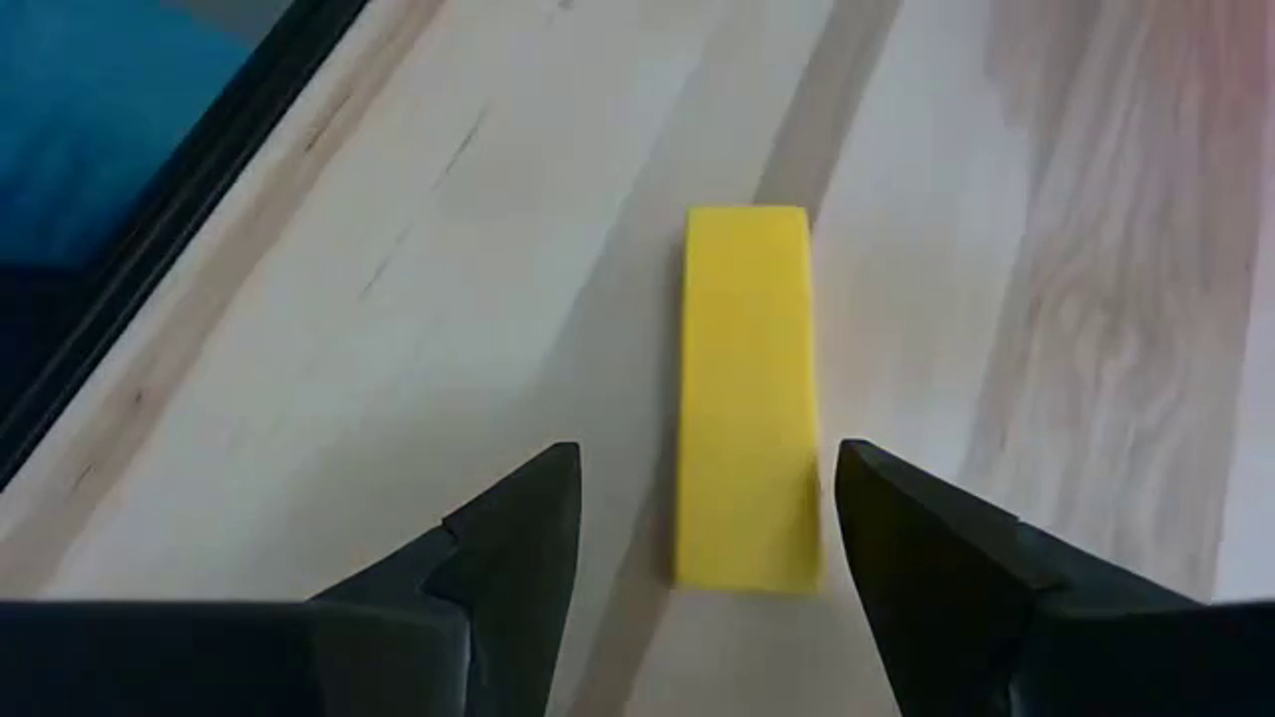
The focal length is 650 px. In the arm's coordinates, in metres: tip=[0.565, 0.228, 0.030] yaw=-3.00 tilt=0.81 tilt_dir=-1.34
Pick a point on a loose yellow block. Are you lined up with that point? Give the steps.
Loose yellow block: pixel (748, 395)
Going straight down, the gripper lands at: (708, 477)
Error right in the image ≈ 0.007 m
Error up in the image ≈ 0.014 m
Image right, in the arm's axes = (cos(yaw), sin(yaw)) = (cos(-3.00), sin(-3.00)) = (-0.990, -0.141)
Image up, in the arm's axes = (-sin(yaw), cos(yaw)) = (0.141, -0.990)
Move = error right × image right + error up × image up = 0.007 × (-0.990, -0.141) + 0.014 × (0.141, -0.990) = (-0.005, -0.015) m
Target = tip + move = (0.565, 0.228) + (-0.005, -0.015) = (0.560, 0.213) m
Distance to move = √((-0.005)² + (-0.015)²) = 0.016 m
Lined up (within 0.02 m)? 0.016 < 0.02, so yes
